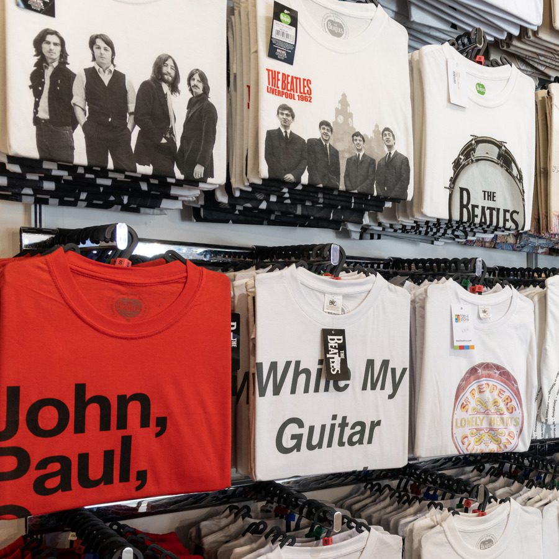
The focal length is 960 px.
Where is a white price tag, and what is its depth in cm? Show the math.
Location: (456, 84)
Opposite edges: (453, 60), (461, 106)
Size in pixels = √((461 − 453)² + (106 − 60)²) = 47 px
True size ≈ 8.7 cm
Distance = focal length × true size ÷ size in pixels = 960 × 8.7 ÷ 47 = 177.7 cm
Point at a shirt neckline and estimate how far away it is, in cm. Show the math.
Location: (128, 277)
Opposite edges: (54, 282), (192, 299)
Size in pixels = √((192 − 54)² + (299 − 282)²) = 139 px
True size ≈ 19.2 cm
Distance = focal length × true size ÷ size in pixels = 960 × 19.2 ÷ 139 = 132.6 cm
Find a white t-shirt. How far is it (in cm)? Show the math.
Location: (304, 389)
Opposite edges: (326, 472), (330, 279)
Size in pixels = √((330 − 326)² + (472 − 279)²) = 193 px
True size ≈ 30.6 cm
Distance = focal length × true size ÷ size in pixels = 960 × 30.6 ÷ 193 = 152.2 cm
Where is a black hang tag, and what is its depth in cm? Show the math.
Location: (235, 341)
Opposite edges: (235, 312), (235, 372)
Size in pixels = 372 − 312 = 60 px
True size ≈ 9.1 cm
Distance = focal length × true size ÷ size in pixels = 960 × 9.1 ÷ 60 = 145.6 cm
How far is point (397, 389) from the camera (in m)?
1.604
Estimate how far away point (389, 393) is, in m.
1.595
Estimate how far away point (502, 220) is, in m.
1.859
